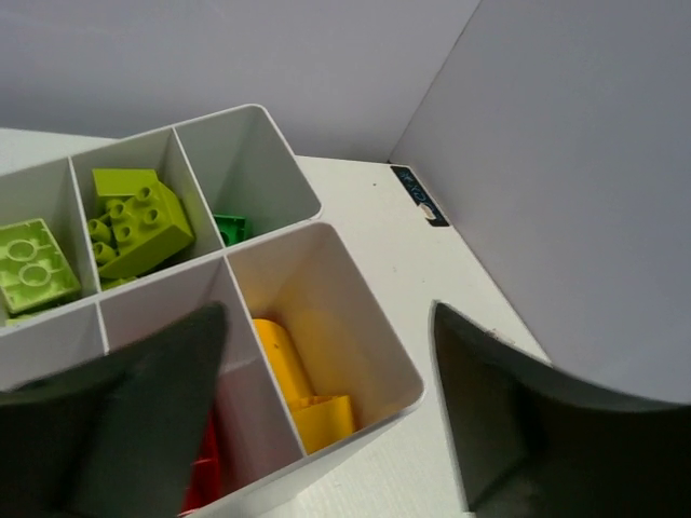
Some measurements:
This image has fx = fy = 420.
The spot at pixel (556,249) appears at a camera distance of 0.415 m.
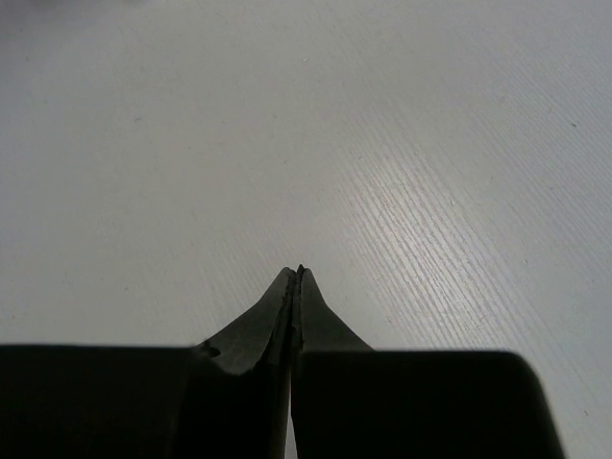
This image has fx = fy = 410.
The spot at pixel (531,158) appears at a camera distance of 0.287 m.
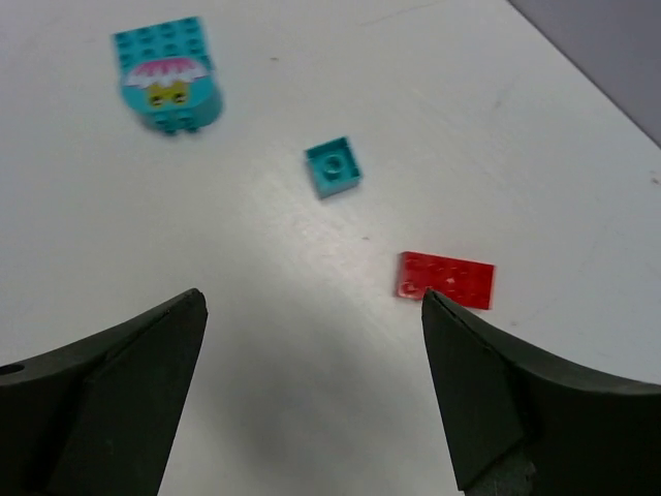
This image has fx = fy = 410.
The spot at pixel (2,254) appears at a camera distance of 0.287 m.
